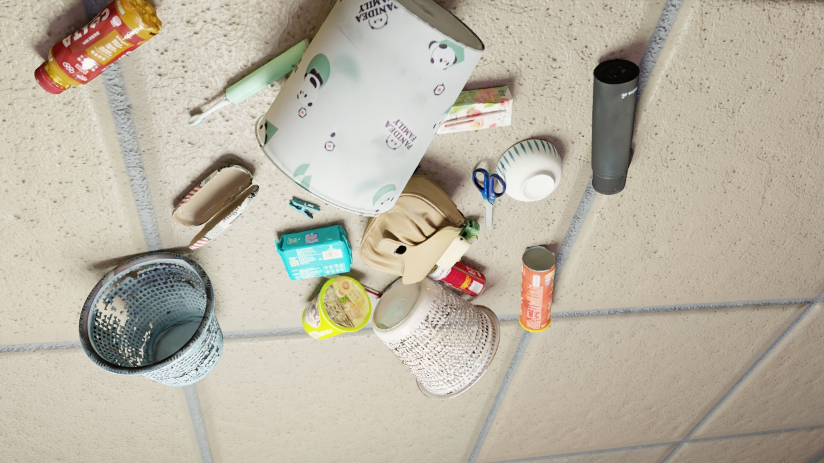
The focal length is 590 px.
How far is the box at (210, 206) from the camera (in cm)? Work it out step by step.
Opposite edges: (188, 246), (259, 187)
Actual span: about 15.1 cm
Span in pixels = sqrt((259 - 188)^2 + (246 - 187)^2) = 92 px
Distance from the camera = focal length * actual span / span in pixels = 590 * 15.1 / 92 = 96.8 cm
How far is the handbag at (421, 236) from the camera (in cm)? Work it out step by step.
Opposite edges: (445, 192), (372, 268)
Actual span: about 18.5 cm
Span in pixels = sqrt((445 - 372)^2 + (268 - 192)^2) = 105 px
Distance from the camera = focal length * actual span / span in pixels = 590 * 18.5 / 105 = 104.0 cm
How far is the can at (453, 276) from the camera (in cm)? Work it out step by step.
Opposite edges: (436, 266), (484, 287)
Actual span: about 10.8 cm
Span in pixels = sqrt((484 - 436)^2 + (287 - 266)^2) = 52 px
Distance from the camera = focal length * actual span / span in pixels = 590 * 10.8 / 52 = 122.5 cm
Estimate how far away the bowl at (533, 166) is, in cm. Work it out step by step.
Opposite edges: (496, 170), (562, 170)
Actual span: about 11.6 cm
Span in pixels = 562 - 496 = 66 px
Distance from the camera = focal length * actual span / span in pixels = 590 * 11.6 / 66 = 103.7 cm
